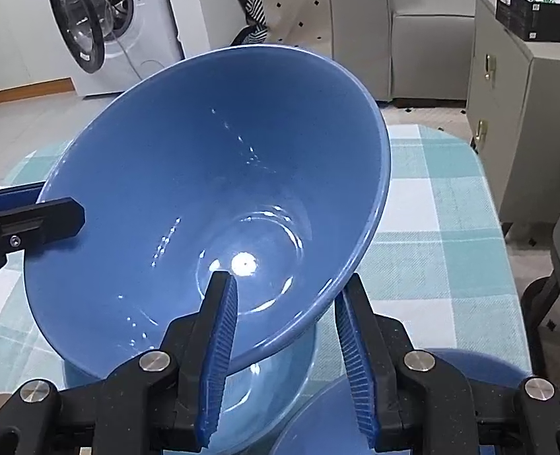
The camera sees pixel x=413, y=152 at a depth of 18 in.
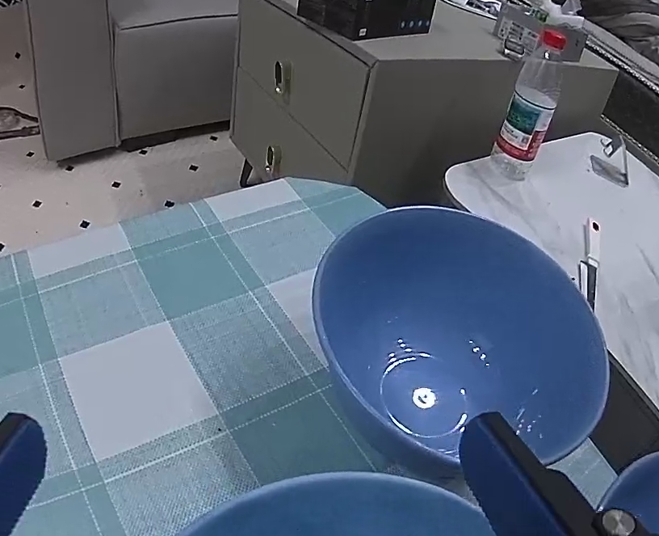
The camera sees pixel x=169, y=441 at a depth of 10 in.
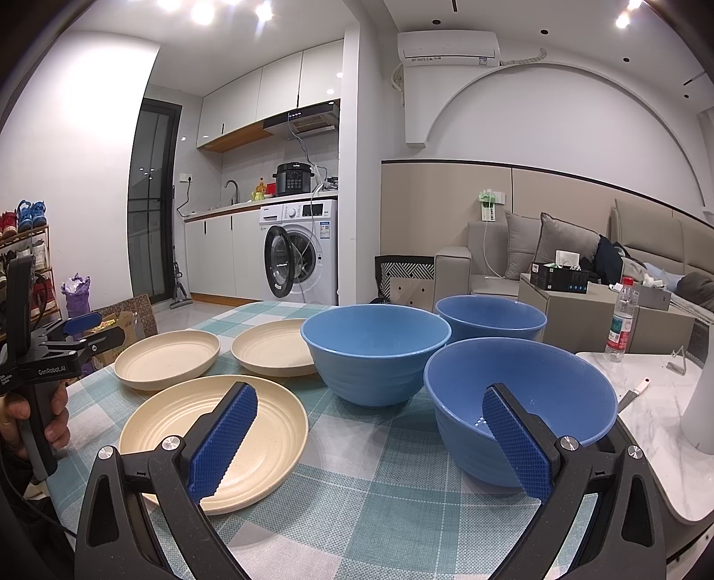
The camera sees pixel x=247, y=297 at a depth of 88 in.
